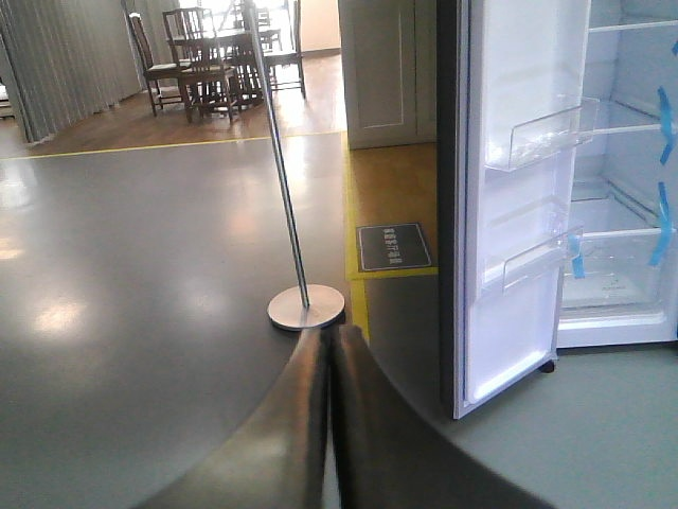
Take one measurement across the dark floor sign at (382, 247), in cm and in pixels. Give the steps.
Physical size ≈ 27.9 cm
Edges: (359, 249), (425, 244)
Size in the image = √((425 - 359)² + (249 - 244)²) = 66 px
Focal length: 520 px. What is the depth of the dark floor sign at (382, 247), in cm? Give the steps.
Distance from the camera = focal length × physical size / size in the image = 520 × 27.9 / 66 = 219.8 cm
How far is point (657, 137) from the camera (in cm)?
141.7
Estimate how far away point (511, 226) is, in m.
1.122
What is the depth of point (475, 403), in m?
1.254
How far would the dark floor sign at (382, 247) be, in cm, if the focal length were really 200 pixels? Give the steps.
Distance from the camera = focal length × physical size / size in the image = 200 × 27.9 / 66 = 84.5 cm
